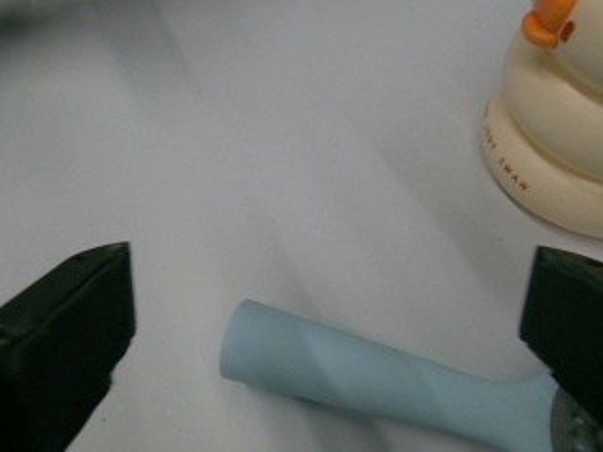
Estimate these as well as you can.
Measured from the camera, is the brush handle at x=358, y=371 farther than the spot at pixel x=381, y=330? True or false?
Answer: false
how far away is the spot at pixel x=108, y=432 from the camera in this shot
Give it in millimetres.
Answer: ~158 mm
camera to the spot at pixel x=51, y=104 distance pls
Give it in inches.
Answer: ~10.4 in
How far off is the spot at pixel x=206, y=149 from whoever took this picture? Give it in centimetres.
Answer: ~23.1 cm
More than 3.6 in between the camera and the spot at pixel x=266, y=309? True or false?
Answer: true
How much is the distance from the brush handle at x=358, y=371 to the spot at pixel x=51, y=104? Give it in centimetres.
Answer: ~25.8 cm
